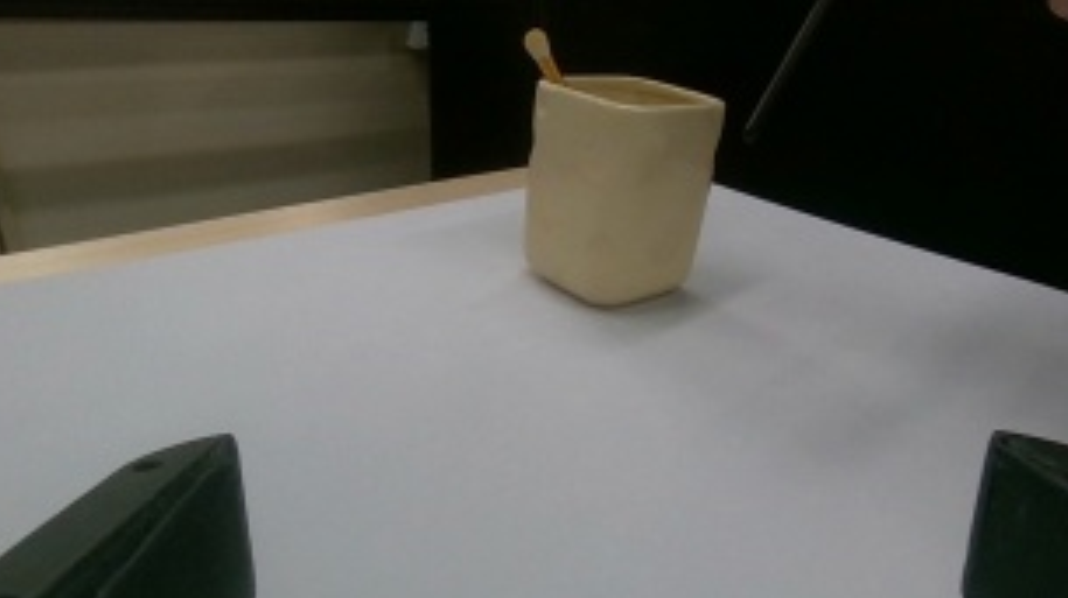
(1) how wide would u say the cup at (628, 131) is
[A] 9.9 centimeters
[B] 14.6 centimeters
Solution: A
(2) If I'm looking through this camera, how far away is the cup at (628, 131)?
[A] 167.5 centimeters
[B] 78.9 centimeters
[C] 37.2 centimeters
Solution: C
